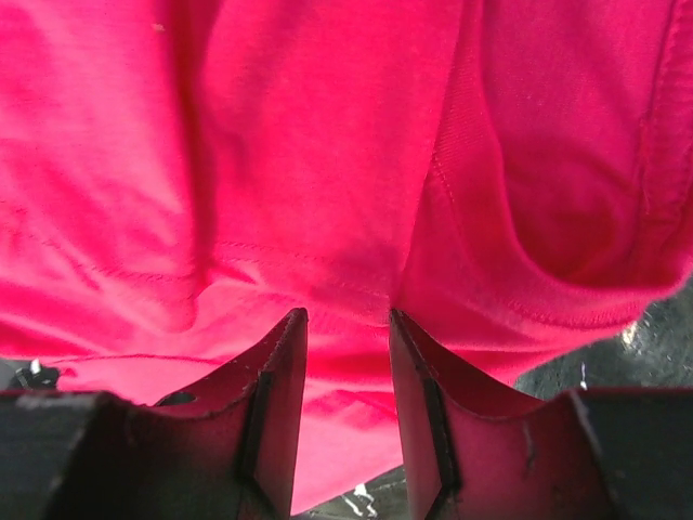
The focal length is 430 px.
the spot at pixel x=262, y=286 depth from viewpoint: 15.2 centimeters
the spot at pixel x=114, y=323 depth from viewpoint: 18.7 centimeters
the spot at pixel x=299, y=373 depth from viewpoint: 13.1 centimeters
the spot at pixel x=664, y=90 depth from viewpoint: 9.8 centimeters
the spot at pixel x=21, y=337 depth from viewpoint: 19.8 centimeters
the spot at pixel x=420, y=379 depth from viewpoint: 8.7 centimeters
